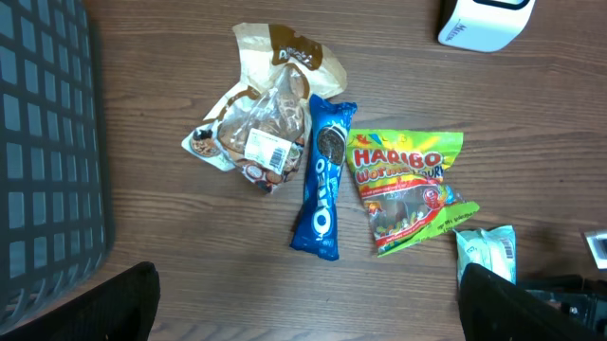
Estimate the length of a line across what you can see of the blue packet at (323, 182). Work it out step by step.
Physical span ≈ 18.1 cm
Edges: (314, 253), (333, 105)
Apparent span = √((333 − 314)² + (253 − 105)²) = 149 px
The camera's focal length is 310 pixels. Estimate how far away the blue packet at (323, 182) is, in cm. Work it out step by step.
Distance = focal length × physical span ÷ apparent span = 310 × 18.1 ÷ 149 = 37.7 cm
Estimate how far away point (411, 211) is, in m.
0.368
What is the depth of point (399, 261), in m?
0.398
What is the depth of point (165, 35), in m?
0.406
